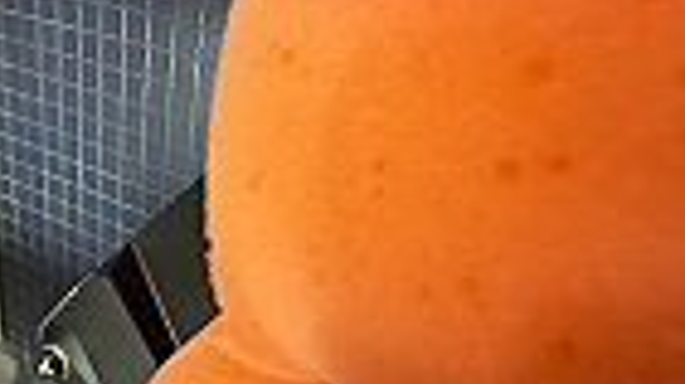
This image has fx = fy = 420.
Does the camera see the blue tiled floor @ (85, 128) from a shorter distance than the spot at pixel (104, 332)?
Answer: no
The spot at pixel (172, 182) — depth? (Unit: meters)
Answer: About 0.759 meters from the camera.
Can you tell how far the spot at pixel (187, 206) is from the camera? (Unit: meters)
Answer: I'd estimate 0.473 meters.
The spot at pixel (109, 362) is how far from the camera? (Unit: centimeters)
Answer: Somewhere near 51.5 centimeters.
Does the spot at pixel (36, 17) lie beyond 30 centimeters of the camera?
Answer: yes
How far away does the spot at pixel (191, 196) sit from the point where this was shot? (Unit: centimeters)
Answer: About 46.9 centimeters from the camera.
